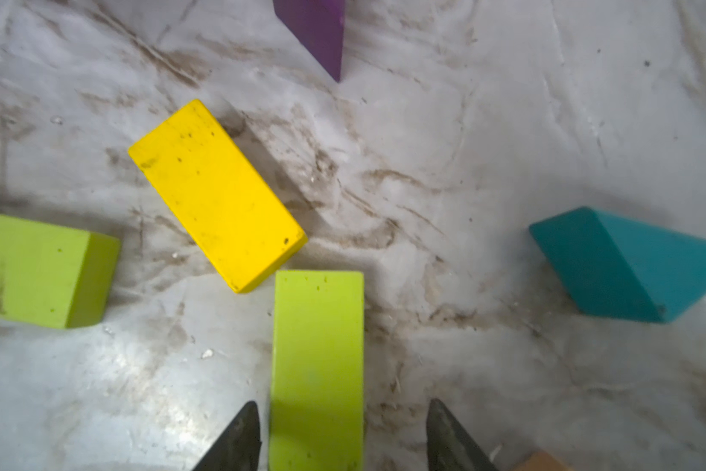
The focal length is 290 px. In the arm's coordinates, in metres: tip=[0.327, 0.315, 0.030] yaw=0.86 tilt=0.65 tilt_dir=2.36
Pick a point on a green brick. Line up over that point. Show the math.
Green brick: at (317, 353)
Where the gripper would land: (346, 417)
Error right in the picture ≈ -0.010 m
Error up in the picture ≈ 0.019 m
Picture right, in the arm's axes = (cos(yaw), sin(yaw)) = (cos(0.86), sin(0.86)) = (0.652, 0.758)
Picture up, in the arm's axes = (-sin(yaw), cos(yaw)) = (-0.758, 0.652)
Move = error right × picture right + error up × picture up = -0.010 × (0.652, 0.758) + 0.019 × (-0.758, 0.652) = (-0.021, 0.005) m
Target = tip + move = (0.327, 0.315) + (-0.021, 0.005) = (0.306, 0.320) m
Length of the move = √((-0.021)² + 0.005²) = 0.022 m
Lined up before the move (within 0.02 m)? 0.022 ≥ 0.02, so no
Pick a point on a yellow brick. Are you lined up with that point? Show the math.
Yellow brick: at (215, 194)
Where the gripper would land: (346, 417)
Error right in the picture ≈ -0.045 m
Error up in the picture ≈ 0.067 m
Picture right, in the arm's axes = (cos(yaw), sin(yaw)) = (cos(0.86), sin(0.86)) = (0.652, 0.758)
Picture up, in the arm's axes = (-sin(yaw), cos(yaw)) = (-0.758, 0.652)
Move = error right × picture right + error up × picture up = -0.045 × (0.652, 0.758) + 0.067 × (-0.758, 0.652) = (-0.080, 0.010) m
Target = tip + move = (0.327, 0.315) + (-0.080, 0.010) = (0.247, 0.325) m
Length of the move = √((-0.080)² + 0.010²) = 0.081 m
Lined up (within 0.02 m)? 0.081 ≥ 0.02, so no
